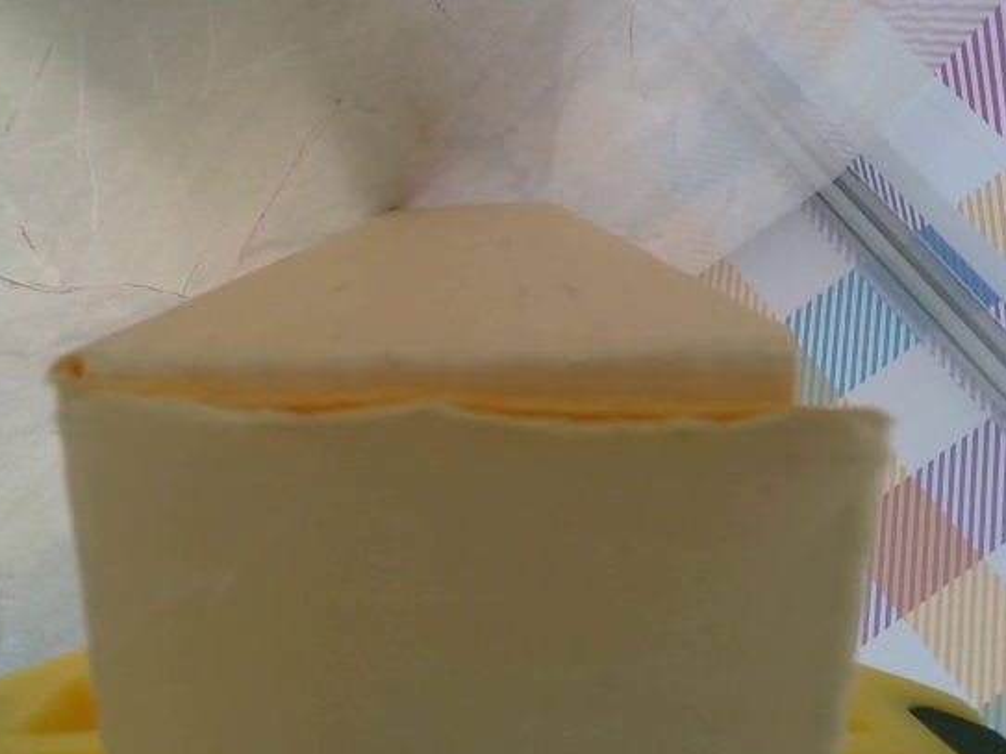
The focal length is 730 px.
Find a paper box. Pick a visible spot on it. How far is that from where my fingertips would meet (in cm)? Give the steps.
Where the fingertips would meet: pixel (440, 631), depth ≈ 9.3 cm
Paper box: pixel (464, 558), depth ≈ 4.7 cm
Forward = object depth - fingertip depth = 4.7 - 9.3 = -4.6 cm
Right of the fingertips ≈ 0.1 cm
Down from the fingertips ≈ -2.2 cm
Distance = sqrt(forward^2 + right^2 + down^2) = sqrt((-4.6)^2 + 0.1^2 + (-2.2)^2) = 5.1 cm
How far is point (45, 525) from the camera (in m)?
0.22
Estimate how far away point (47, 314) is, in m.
0.13
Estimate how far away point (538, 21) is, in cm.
14.6
